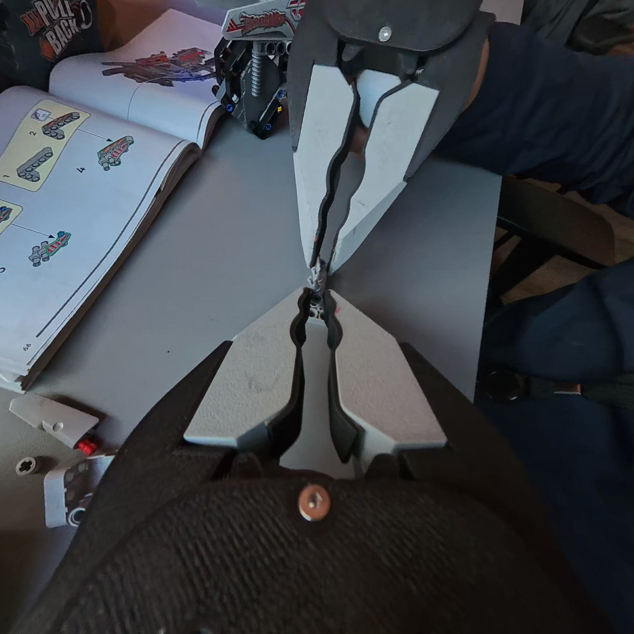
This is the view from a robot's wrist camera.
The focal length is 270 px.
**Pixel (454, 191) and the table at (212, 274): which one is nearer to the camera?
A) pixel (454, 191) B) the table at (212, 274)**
B) the table at (212, 274)

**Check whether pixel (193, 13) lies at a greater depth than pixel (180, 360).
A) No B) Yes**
B) Yes

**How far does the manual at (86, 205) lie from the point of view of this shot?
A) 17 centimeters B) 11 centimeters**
A) 17 centimeters

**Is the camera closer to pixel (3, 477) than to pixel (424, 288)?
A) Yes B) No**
A) Yes

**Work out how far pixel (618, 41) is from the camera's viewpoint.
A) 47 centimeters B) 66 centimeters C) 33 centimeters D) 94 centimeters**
B) 66 centimeters

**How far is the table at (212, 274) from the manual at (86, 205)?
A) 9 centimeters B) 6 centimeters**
A) 9 centimeters

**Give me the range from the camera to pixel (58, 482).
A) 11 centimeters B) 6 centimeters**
A) 11 centimeters

